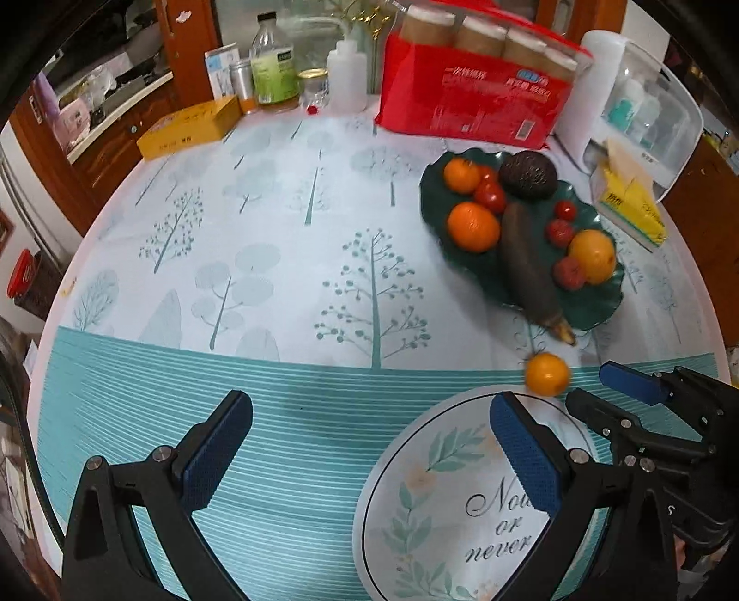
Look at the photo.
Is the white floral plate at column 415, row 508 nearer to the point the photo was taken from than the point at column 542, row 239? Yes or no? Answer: Yes.
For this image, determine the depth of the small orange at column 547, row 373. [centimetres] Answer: 16.5 centimetres.
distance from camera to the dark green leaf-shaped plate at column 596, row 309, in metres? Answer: 0.197 metres.
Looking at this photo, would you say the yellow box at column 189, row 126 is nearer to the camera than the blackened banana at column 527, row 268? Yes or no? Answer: No.
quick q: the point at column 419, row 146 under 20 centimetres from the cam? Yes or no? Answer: No.
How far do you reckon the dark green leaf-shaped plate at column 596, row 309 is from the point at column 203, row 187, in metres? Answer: 0.449 metres.
